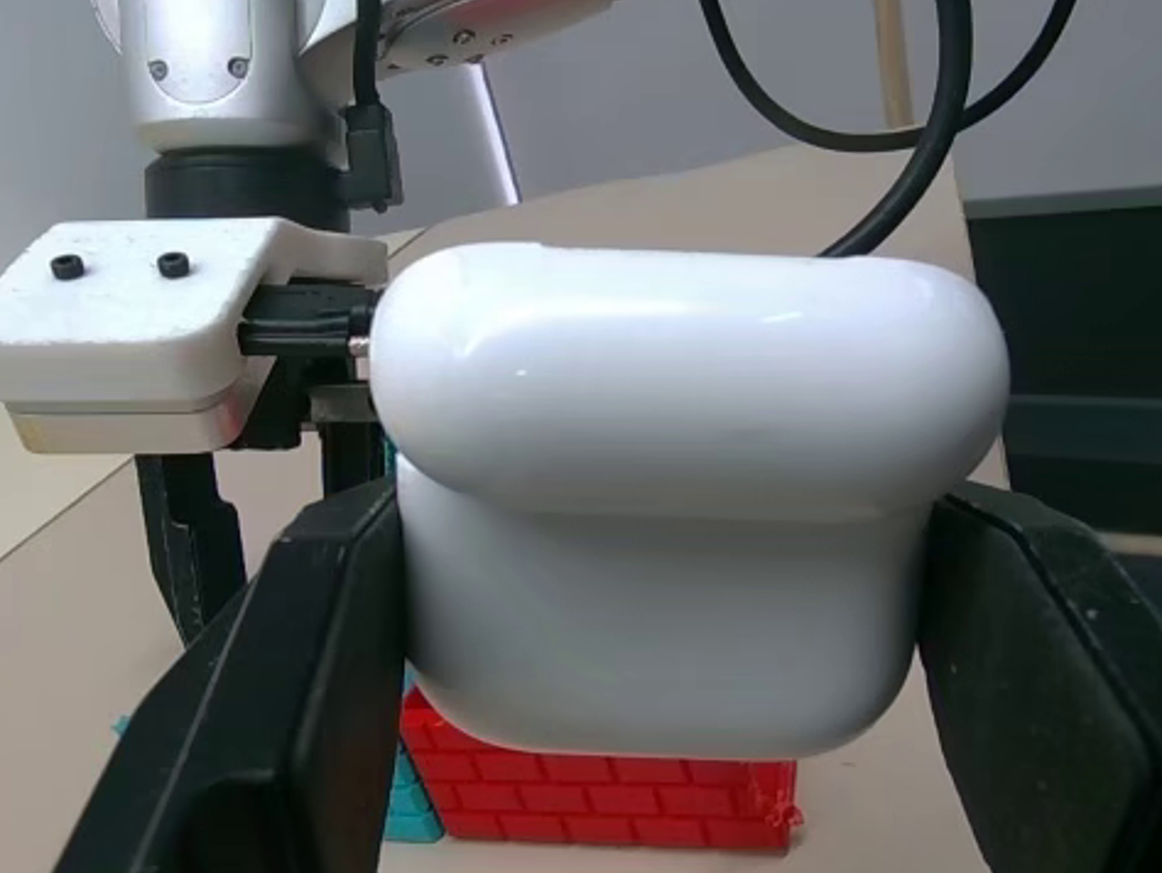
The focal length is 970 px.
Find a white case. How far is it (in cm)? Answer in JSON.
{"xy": [685, 503], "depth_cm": 7.8}
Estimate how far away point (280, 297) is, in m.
0.17
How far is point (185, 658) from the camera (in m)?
0.07
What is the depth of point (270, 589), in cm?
7.4
